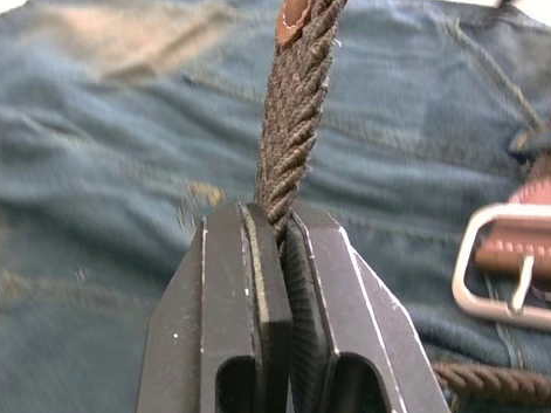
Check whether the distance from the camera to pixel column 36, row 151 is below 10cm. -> no
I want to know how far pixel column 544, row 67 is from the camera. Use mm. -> roughly 289mm
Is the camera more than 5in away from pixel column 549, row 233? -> yes
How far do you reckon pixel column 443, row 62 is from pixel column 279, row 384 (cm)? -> roughly 28.6cm
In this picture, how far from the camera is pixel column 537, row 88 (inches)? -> roughly 10.8in
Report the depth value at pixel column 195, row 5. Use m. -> roughly 0.396m
